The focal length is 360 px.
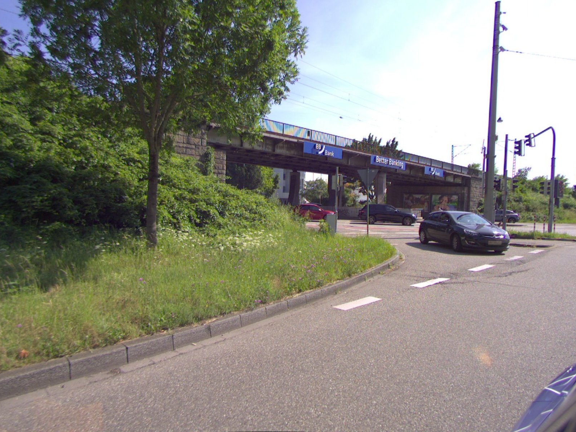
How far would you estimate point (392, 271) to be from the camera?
907cm

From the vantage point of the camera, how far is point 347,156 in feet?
115

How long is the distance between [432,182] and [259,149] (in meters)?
36.3

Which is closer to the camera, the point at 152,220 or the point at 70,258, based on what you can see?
the point at 70,258

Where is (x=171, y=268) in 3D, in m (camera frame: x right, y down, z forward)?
(-2.22, 0.96, 6.68)

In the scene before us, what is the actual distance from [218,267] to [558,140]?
22.1 meters

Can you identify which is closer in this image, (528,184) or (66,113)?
(66,113)

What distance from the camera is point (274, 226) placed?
12.8 m

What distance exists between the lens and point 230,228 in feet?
36.1

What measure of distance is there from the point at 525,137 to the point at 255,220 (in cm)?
2422

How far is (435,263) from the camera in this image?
10566 mm

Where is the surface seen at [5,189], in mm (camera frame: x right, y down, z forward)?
(-6778, -618, 8208)

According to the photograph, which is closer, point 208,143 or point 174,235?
point 174,235

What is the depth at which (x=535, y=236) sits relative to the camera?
20242 millimetres

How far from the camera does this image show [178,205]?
10.7 metres

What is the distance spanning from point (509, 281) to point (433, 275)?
149 centimetres

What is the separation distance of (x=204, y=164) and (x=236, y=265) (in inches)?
661

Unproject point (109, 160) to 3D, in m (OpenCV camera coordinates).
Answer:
(-6.11, -1.83, 11.89)

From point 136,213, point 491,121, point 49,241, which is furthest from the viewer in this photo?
point 491,121

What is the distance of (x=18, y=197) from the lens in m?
7.93

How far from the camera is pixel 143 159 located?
1267cm

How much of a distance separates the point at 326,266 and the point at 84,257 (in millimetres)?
4772

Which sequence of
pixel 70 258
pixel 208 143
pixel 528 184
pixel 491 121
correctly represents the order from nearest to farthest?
pixel 70 258
pixel 491 121
pixel 208 143
pixel 528 184
